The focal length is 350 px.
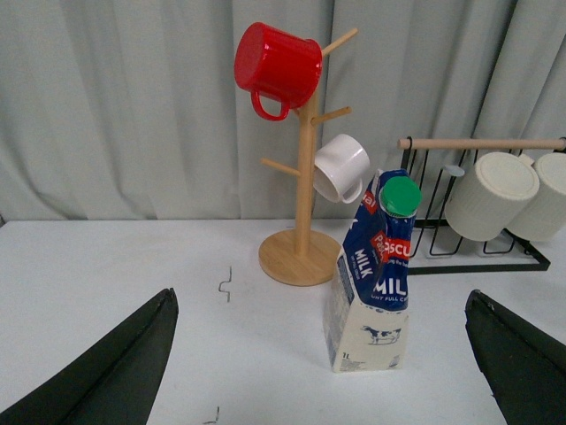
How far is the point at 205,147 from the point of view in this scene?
518mm

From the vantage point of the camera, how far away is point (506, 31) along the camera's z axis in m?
0.458

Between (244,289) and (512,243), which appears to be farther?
(512,243)

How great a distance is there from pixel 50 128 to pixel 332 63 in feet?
1.305

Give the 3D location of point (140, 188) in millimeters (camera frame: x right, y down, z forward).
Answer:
(-229, -48, 564)

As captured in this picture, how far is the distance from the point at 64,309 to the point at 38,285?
7.2 cm

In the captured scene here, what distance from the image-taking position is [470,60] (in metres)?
0.464

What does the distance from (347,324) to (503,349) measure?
9.82 inches

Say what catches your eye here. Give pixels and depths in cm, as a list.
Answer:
- wooden mug tree (305, 177): 44.4 cm
- milk (371, 279): 30.0 cm

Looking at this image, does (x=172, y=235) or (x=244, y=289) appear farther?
(x=172, y=235)

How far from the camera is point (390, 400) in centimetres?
33.9

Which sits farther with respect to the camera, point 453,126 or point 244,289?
point 453,126

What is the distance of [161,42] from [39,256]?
365 millimetres

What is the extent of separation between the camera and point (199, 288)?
0.474m

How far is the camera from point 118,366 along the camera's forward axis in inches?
2.77

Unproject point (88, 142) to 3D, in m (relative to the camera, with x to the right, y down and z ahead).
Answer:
(-0.278, -0.107, 0.502)

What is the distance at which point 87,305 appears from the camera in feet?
1.460

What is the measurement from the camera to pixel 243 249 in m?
0.550
